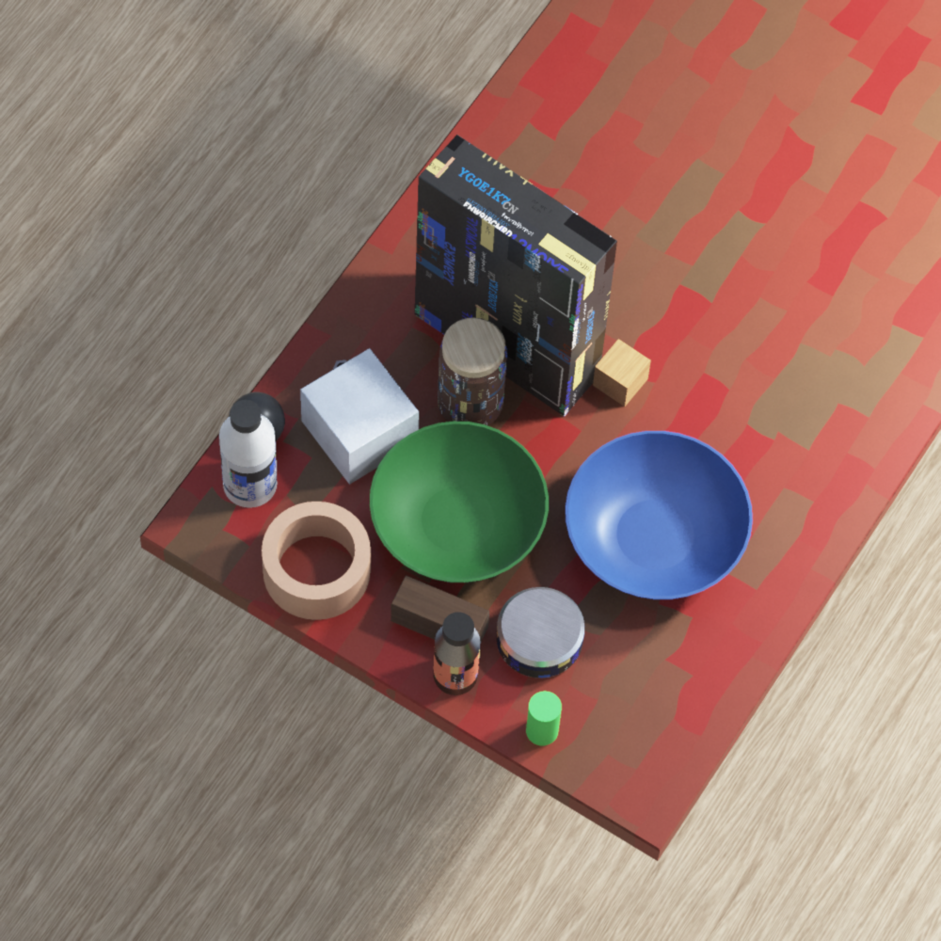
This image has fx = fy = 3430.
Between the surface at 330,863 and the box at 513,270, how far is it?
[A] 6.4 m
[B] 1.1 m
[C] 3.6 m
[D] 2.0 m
[B]
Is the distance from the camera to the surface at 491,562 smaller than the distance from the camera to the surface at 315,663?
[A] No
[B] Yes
[B]
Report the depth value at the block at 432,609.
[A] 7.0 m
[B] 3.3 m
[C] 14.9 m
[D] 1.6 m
[B]
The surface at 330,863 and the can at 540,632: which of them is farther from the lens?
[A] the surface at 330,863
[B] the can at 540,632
[A]
